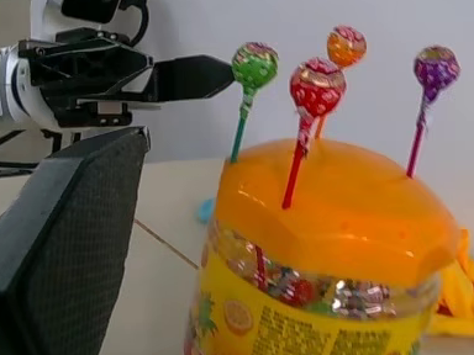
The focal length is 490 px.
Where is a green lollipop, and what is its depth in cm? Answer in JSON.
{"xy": [254, 64], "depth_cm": 25.9}
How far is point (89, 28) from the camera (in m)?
0.298
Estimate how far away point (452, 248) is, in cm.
24.5
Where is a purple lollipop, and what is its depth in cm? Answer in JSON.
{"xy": [436, 65], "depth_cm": 26.0}
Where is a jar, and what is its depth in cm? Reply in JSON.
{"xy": [315, 300], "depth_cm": 22.7}
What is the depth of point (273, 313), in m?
0.230
